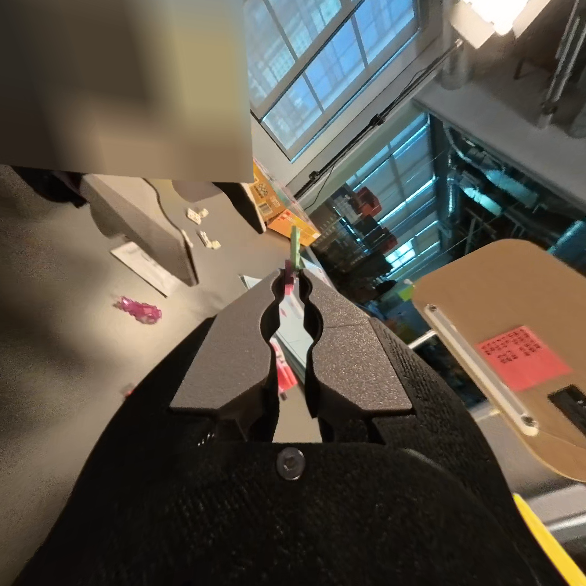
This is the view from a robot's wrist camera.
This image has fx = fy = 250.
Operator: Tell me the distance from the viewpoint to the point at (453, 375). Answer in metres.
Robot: about 3.759 metres
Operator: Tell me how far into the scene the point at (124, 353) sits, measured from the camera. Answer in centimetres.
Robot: about 14.5 centimetres
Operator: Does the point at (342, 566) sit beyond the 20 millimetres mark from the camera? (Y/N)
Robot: Y
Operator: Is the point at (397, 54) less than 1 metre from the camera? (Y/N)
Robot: N
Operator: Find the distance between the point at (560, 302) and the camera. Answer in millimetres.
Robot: about 387 millimetres
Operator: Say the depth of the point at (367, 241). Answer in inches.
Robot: about 191.9 inches
